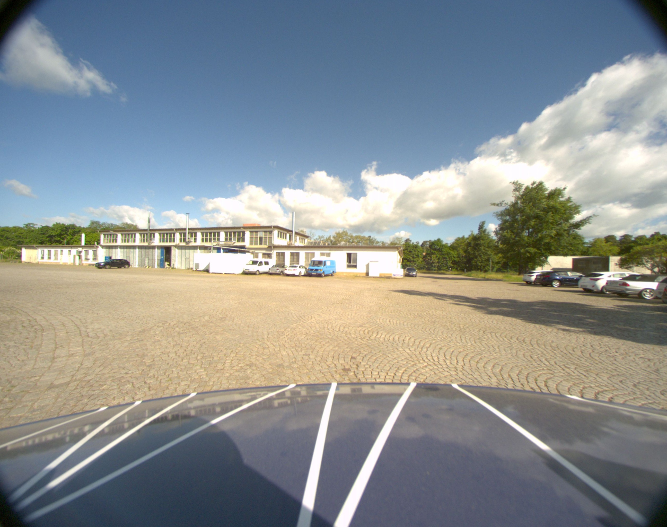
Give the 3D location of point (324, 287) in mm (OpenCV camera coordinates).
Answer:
(-728, 1470, 16121)

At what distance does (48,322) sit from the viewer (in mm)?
6247

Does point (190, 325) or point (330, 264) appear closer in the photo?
point (190, 325)

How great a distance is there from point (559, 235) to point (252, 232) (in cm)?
3951

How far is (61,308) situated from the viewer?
790 centimetres

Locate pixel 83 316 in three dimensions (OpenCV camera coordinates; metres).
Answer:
(-7.38, 1.48, 6.89)

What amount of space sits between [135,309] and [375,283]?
18.3 m

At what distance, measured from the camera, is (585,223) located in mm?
23490

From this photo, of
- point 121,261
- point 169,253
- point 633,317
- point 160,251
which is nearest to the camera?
point 633,317

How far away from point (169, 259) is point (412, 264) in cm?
6523

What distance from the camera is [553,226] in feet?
81.5

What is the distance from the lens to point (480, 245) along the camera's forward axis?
58.1 m

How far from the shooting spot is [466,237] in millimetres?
74723

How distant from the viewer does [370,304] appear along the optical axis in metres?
10.4

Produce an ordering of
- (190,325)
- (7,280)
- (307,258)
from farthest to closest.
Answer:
1. (307,258)
2. (7,280)
3. (190,325)

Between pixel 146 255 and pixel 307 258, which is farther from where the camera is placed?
pixel 146 255

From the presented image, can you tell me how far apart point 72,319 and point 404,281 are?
997 inches

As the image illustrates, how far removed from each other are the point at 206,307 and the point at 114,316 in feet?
7.92

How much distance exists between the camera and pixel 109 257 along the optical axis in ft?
156

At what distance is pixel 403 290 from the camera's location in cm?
1788

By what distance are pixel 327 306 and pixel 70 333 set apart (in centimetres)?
695

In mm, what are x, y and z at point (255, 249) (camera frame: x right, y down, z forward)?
(-12797, -2640, 37898)

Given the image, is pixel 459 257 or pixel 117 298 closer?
pixel 117 298
